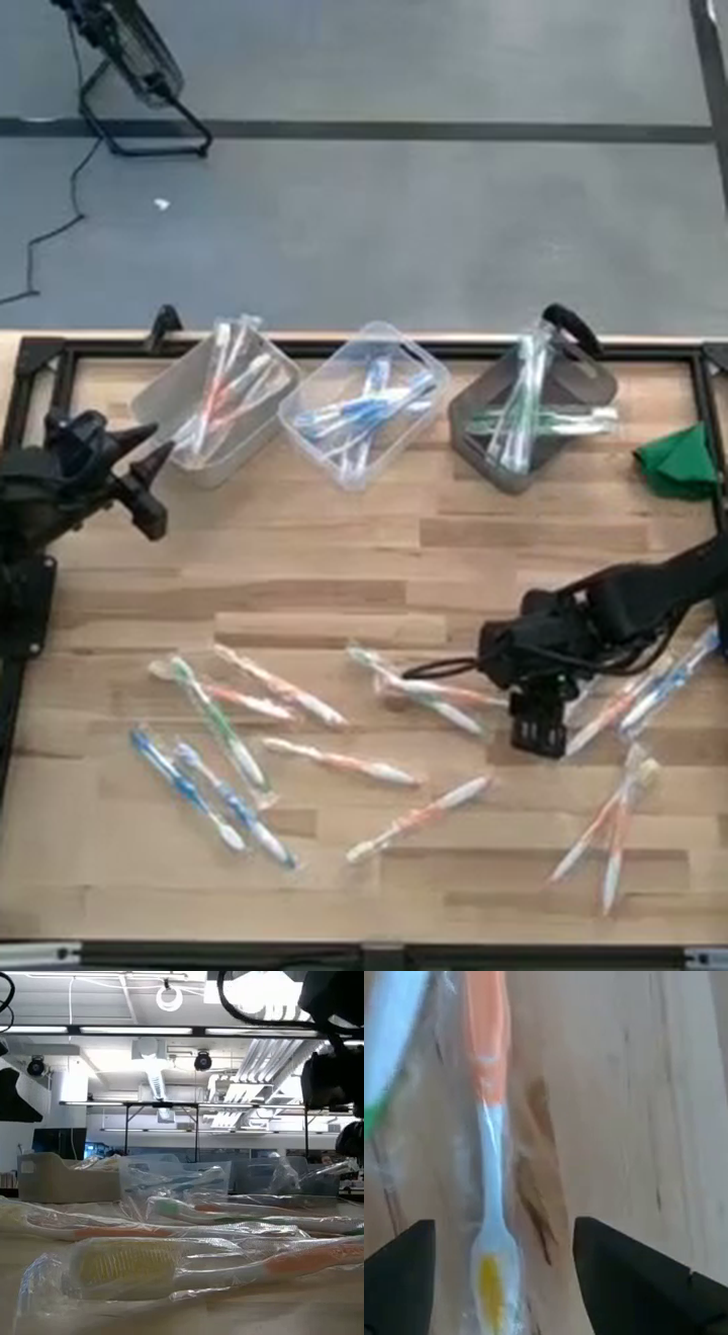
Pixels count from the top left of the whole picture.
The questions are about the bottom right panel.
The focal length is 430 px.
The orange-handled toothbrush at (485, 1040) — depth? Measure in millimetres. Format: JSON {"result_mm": 117}
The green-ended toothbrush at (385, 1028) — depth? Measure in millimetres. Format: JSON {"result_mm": 113}
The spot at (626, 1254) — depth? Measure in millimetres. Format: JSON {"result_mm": 86}
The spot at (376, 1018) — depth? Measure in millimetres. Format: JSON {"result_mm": 113}
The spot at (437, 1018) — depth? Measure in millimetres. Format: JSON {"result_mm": 117}
